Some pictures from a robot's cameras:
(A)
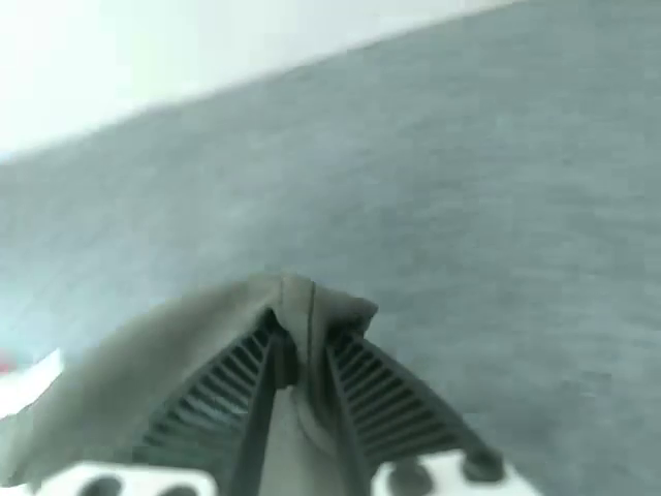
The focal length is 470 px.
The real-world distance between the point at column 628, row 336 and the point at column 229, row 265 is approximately 27.9 centimeters.
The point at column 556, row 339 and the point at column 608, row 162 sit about 13.8 centimeters from each other.
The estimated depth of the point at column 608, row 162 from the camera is 34.2 centimeters.
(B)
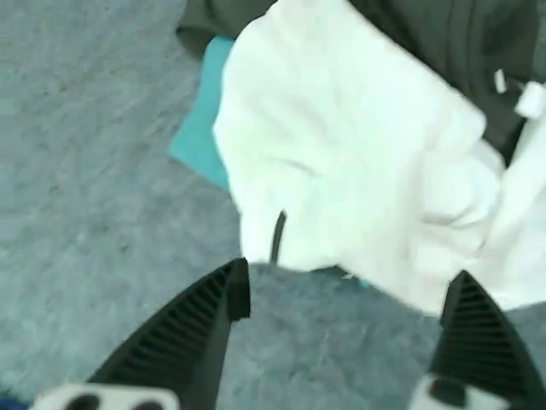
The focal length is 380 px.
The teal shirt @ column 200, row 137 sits 25.8 centimeters from the camera.
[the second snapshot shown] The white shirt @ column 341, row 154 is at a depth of 21.0 centimeters.
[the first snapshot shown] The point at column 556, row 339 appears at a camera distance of 31.0 centimeters.
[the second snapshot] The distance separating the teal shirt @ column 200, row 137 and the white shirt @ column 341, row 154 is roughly 9.9 centimeters.
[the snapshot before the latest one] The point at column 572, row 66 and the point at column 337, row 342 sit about 35.7 centimeters from each other.
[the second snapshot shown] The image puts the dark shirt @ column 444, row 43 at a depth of 22.1 centimeters.
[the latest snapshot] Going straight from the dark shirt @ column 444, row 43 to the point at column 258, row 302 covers 19.0 centimeters.
